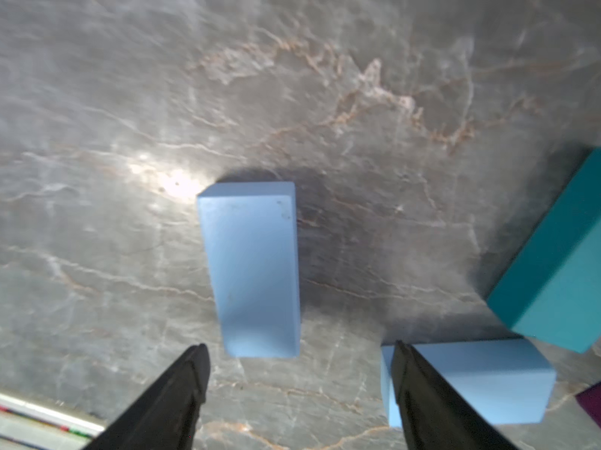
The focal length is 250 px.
(1) What's the horizontal offset of the teal block at (575, 253) from the tool tip in this view? Tell me briefly.
Solution: Best guess: 0.085 m to the right.
(2) Estimate the camera's range to the teal block at (575, 253). Tell me briefly.
Solution: The camera is 0.077 m from the teal block at (575, 253).
